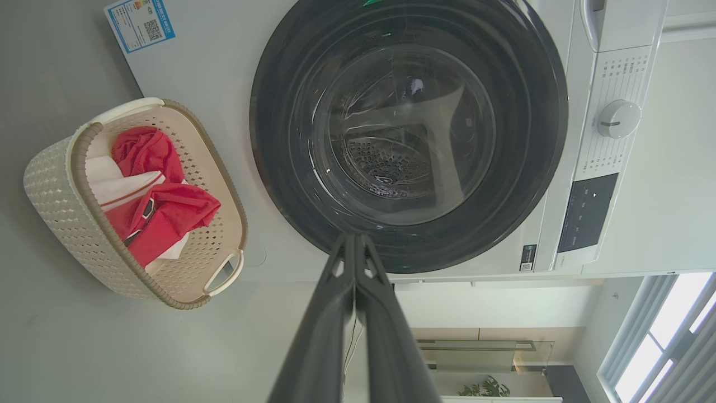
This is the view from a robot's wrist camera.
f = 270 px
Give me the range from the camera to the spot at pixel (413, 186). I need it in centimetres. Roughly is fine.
50 cm, roughly.
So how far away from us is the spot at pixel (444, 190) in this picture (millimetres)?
Maybe 488 mm.
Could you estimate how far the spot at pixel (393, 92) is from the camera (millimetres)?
About 429 mm.
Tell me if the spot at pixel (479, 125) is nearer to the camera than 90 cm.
Yes
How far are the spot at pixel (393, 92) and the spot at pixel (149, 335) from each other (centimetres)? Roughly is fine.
Close to 60 cm.
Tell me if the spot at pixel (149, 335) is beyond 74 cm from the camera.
No
